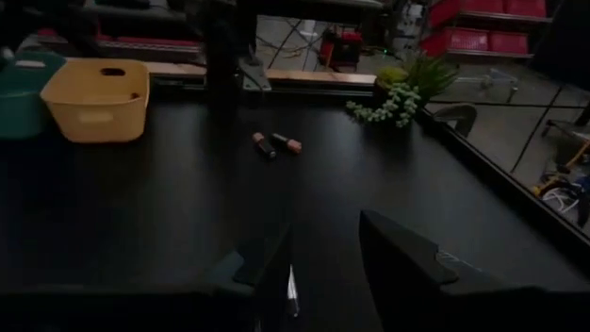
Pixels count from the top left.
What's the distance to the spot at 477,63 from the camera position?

316.6 cm

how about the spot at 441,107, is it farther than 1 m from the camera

no

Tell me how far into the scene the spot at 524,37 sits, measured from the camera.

313.7 cm

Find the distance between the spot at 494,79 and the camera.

325.7 cm

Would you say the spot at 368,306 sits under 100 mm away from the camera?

yes

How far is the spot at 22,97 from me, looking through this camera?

33.4 cm

